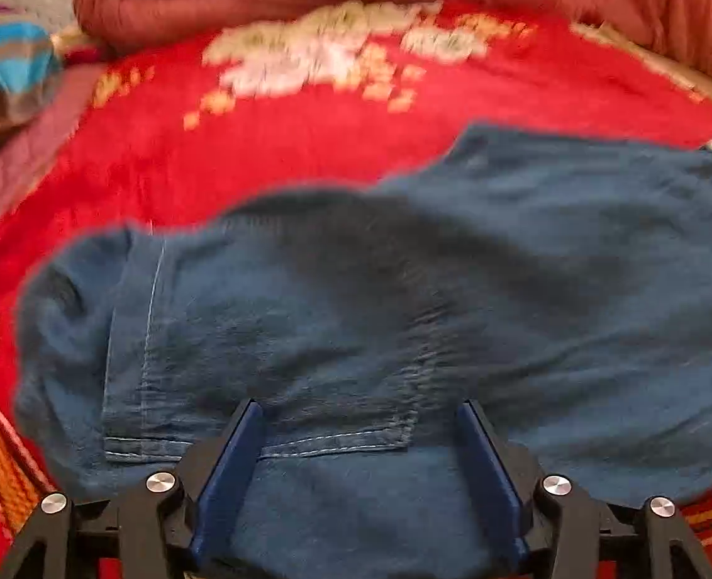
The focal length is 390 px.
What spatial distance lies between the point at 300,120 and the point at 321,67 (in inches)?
4.67

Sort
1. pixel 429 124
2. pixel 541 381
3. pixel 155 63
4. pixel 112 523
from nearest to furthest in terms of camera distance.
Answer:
pixel 112 523 < pixel 541 381 < pixel 429 124 < pixel 155 63

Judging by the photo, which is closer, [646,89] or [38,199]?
[38,199]

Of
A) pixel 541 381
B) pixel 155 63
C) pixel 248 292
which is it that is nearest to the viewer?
pixel 541 381

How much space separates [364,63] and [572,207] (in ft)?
0.900

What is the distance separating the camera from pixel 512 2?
0.474 m

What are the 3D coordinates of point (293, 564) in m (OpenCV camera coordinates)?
(-0.017, 0.074, 0.085)

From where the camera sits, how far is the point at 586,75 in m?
0.331

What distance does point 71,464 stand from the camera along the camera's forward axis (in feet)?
0.307

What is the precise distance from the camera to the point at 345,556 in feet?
0.283

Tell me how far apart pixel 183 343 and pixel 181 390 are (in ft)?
0.052

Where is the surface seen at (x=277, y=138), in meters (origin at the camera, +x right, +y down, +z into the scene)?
(-0.056, -0.110, 0.261)

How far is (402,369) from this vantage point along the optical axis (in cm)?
12.0

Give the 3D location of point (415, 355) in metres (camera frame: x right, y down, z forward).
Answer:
(0.019, 0.021, 0.123)

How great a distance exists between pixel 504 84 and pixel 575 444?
0.325m

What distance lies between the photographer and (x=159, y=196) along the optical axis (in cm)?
23.9

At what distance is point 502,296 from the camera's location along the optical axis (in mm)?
132

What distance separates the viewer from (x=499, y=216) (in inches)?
5.74

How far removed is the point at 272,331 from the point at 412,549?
80 mm

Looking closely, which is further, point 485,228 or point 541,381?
point 485,228

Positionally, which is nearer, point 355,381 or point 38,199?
point 355,381

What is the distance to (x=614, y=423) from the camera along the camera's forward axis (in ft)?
0.331

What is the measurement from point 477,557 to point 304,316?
3.68 inches
